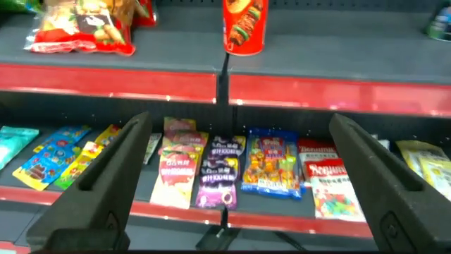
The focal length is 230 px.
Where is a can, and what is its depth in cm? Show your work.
Pixel: (244, 13)
Opposite edges: (223, 27), (265, 27)
Size in pixels = 265 - 223 = 42 px
True size: about 6.2 cm
Depth = focal length * true size / size in pixels = 230 * 6.2 / 42 = 34.0 cm
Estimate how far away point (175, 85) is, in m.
0.34
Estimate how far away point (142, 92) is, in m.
0.35
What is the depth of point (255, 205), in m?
0.62
